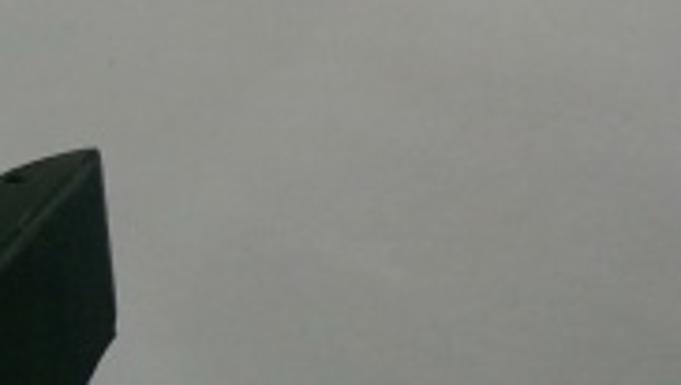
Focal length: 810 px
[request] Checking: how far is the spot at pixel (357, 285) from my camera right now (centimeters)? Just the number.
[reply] 19.0
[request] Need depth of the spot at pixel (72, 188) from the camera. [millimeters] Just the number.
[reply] 92
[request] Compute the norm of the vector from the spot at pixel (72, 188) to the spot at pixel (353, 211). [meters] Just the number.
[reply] 0.115
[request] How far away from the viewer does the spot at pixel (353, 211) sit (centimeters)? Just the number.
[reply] 20.2
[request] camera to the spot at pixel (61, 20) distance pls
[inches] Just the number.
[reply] 10.3
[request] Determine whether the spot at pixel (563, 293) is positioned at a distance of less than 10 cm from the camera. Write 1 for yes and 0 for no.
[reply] 0
